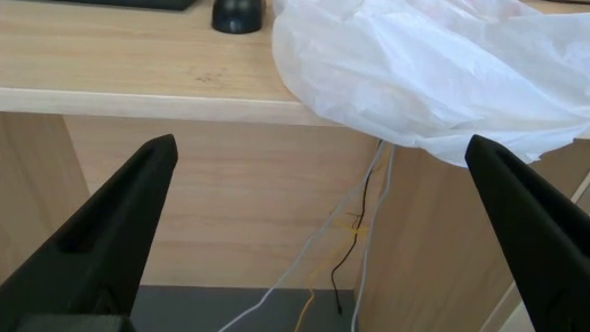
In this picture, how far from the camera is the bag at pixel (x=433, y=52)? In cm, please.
20.2 cm.
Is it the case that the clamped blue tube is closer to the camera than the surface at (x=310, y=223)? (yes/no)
Not in this picture.
